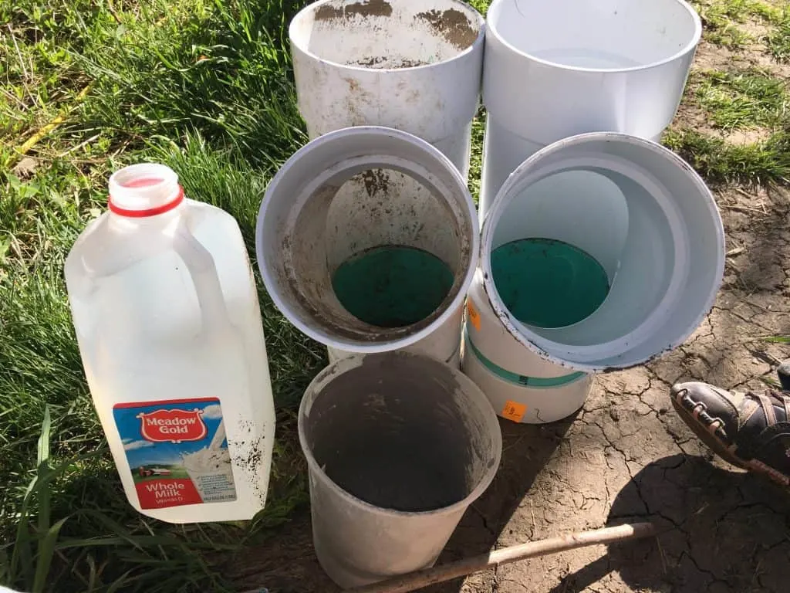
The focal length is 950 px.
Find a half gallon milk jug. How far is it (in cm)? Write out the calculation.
Location: (173, 351)
Edge pixels: (135, 167), (211, 519)
Apparent size = √((211 − 135)² + (519 − 167)²) = 360 px
True size ≈ 22.5 cm
Distance = focal length × true size / apparent size = 950 × 22.5 / 360 = 59.4 cm
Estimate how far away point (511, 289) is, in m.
0.789
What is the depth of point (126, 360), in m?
0.589
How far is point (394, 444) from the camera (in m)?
0.735
